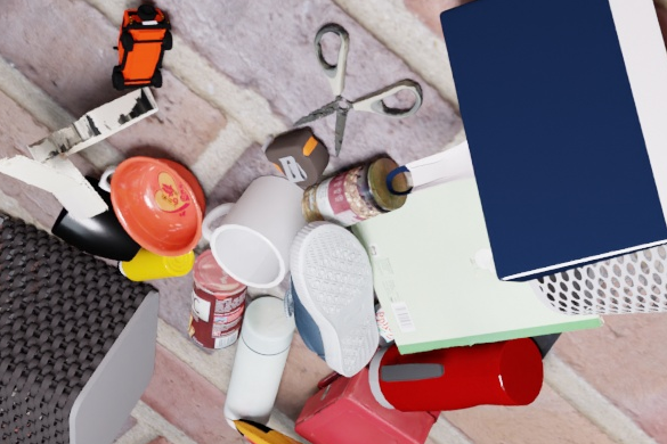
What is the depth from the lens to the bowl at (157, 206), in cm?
123.0
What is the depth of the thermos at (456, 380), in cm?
117.3
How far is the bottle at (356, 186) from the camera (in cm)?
110.1
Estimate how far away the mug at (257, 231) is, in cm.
117.3
